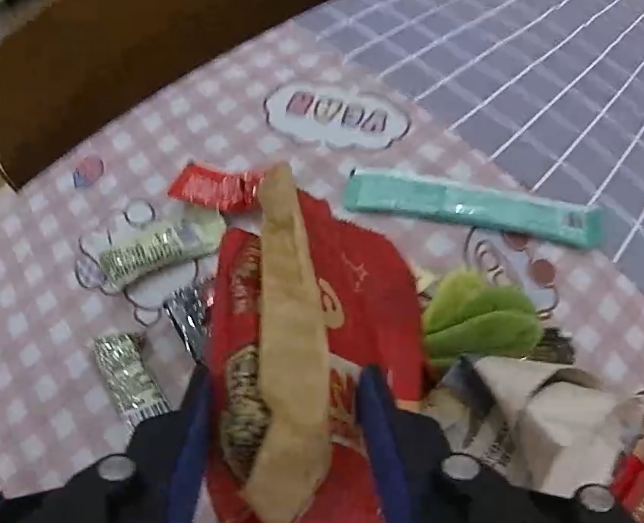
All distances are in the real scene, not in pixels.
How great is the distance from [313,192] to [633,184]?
21.9 centimetres

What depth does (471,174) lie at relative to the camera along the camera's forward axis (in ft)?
0.893

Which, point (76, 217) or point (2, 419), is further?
point (76, 217)

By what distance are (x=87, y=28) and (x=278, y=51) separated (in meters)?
0.155

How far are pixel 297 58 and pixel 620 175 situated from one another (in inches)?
9.77

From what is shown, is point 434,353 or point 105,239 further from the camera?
point 105,239

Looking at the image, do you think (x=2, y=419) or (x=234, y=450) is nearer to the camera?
(x=234, y=450)

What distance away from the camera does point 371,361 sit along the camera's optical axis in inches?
5.10

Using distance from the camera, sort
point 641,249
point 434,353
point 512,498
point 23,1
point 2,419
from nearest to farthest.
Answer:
point 512,498
point 434,353
point 2,419
point 641,249
point 23,1

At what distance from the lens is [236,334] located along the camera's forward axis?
0.118 m

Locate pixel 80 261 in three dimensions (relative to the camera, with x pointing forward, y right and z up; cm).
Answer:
(25.3, -14.3, 0.0)

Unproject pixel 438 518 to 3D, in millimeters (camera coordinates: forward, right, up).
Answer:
(70, 21, -44)

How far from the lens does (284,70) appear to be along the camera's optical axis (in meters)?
0.322

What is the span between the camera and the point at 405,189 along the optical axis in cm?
26.4

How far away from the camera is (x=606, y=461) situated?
0.187m

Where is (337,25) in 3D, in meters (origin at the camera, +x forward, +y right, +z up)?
(0.348, 0.015, 0.192)

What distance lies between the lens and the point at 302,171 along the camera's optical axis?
0.910ft

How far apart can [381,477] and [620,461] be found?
0.557 feet

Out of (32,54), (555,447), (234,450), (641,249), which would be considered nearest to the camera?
(234,450)

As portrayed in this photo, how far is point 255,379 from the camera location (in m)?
0.109

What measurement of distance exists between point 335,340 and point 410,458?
0.045m

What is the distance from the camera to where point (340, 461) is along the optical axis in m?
0.111

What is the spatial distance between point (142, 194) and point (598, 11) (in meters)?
0.465
